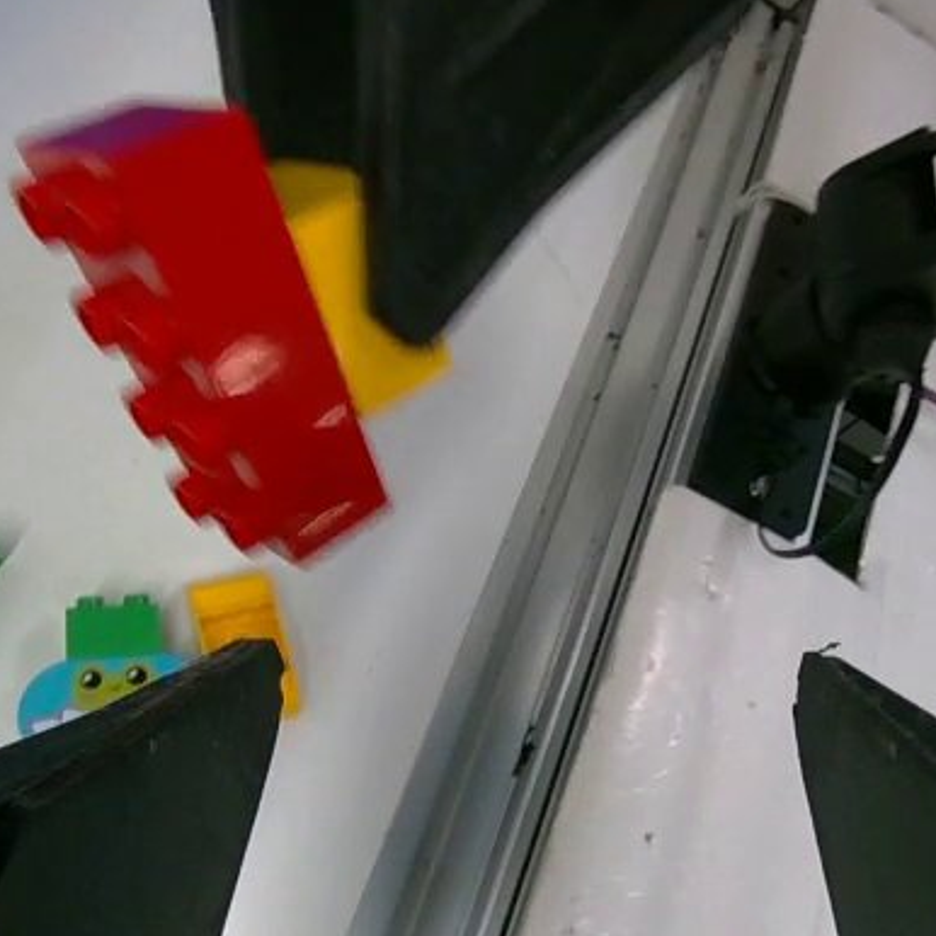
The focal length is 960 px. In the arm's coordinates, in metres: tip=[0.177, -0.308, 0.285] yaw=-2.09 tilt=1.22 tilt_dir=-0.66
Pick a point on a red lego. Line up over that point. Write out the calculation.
Red lego: pixel (158, 192)
Where the gripper would land: (308, 791)
Error right in the picture ~ -0.059 m
Error up in the picture ~ 0.046 m
Picture right, in the arm's axes = (cos(yaw), sin(yaw)) = (cos(-2.09), sin(-2.09)) = (-0.496, -0.868)
Picture up, in the arm's axes = (-sin(yaw), cos(yaw)) = (0.868, -0.496)
Move = error right * picture right + error up * picture up = -0.059 * (-0.496, -0.868) + 0.046 * (0.868, -0.496) = (0.069, 0.028) m
Goal = tip + move = (0.177, -0.308) + (0.069, 0.028) = (0.246, -0.280) m
Length of the move = sqrt(0.069**2 + 0.028**2) = 0.074 m
Lined up before the move (within 0.02 m)? 0.074 >= 0.02, so no
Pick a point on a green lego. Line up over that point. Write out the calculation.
Green lego: pixel (98, 629)
Where the gripper would land: (308, 791)
Error right in the picture ~ -0.083 m
Error up in the picture ~ 0.051 m
Picture right, in the arm's axes = (cos(yaw), sin(yaw)) = (cos(-2.09), sin(-2.09)) = (-0.496, -0.868)
Picture up, in the arm's axes = (-sin(yaw), cos(yaw)) = (0.868, -0.496)
Move = error right * picture right + error up * picture up = -0.083 * (-0.496, -0.868) + 0.051 * (0.868, -0.496) = (0.085, 0.047) m
Goal = tip + move = (0.177, -0.308) + (0.085, 0.047) = (0.262, -0.261) m
Length of the move = sqrt(0.085**2 + 0.047**2) = 0.097 m
Lined up before the move (within 0.02 m)? 0.097 >= 0.02, so no
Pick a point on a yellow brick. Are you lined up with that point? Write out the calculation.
Yellow brick: pixel (384, 372)
Where the gripper would land: (308, 791)
Error right in the picture ~ -0.027 m (measured in the arm's xy plane; from this camera angle, the point appears right of the landing spot)
Error up in the picture ~ 0.042 m
Picture right, in the arm's axes = (cos(yaw), sin(yaw)) = (cos(-2.09), sin(-2.09)) = (-0.496, -0.868)
Picture up, in the arm's axes = (-sin(yaw), cos(yaw)) = (0.868, -0.496)
Move = error right * picture right + error up * picture up = -0.027 * (-0.496, -0.868) + 0.042 * (0.868, -0.496) = (0.050, 0.003) m
Goal = tip + move = (0.177, -0.308) + (0.050, 0.003) = (0.227, -0.305) m
Length of the move = sqrt(0.050**2 + 0.003**2) = 0.050 m
Lined up (within 0.02 m)? 0.050 >= 0.02, so no
